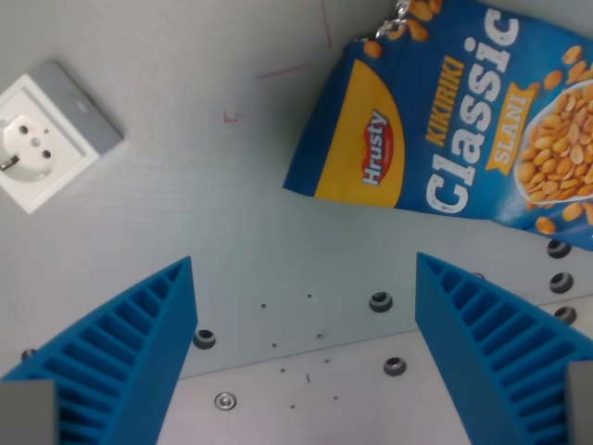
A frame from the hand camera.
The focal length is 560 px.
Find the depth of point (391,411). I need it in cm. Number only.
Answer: 47
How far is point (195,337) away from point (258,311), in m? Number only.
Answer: 0.05
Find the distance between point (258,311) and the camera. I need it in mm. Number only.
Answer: 435
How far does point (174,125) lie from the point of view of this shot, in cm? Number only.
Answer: 38
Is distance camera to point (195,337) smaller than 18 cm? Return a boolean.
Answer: False
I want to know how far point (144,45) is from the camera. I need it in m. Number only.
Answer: 0.36
